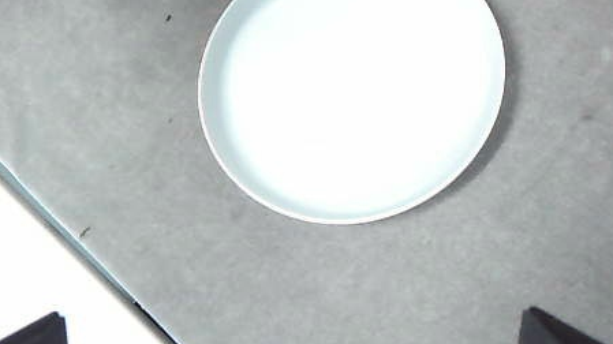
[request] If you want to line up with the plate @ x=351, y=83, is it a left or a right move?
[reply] I'd say right.
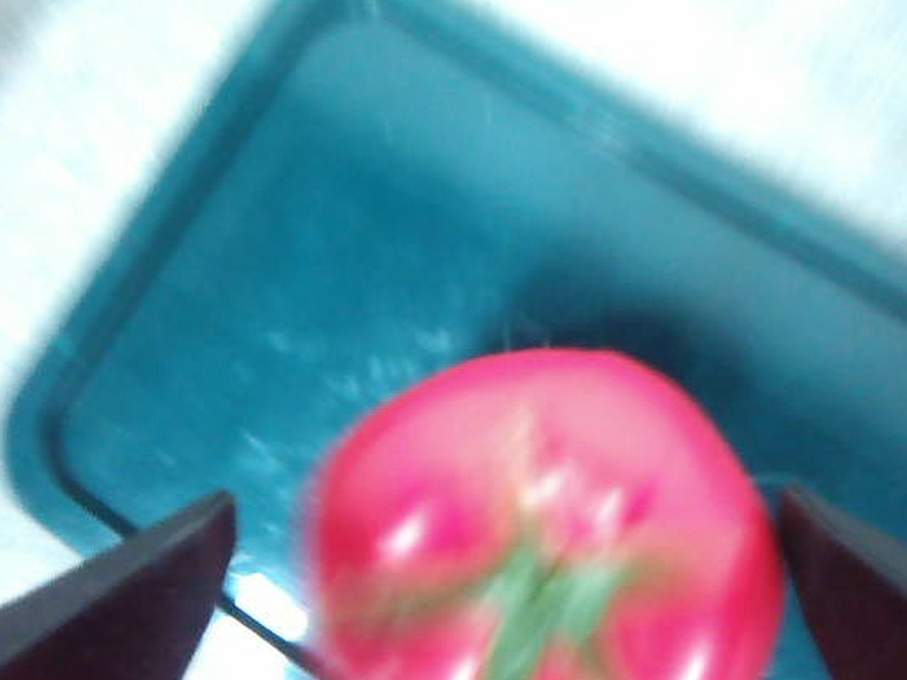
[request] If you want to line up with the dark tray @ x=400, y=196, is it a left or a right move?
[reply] I'd say left.
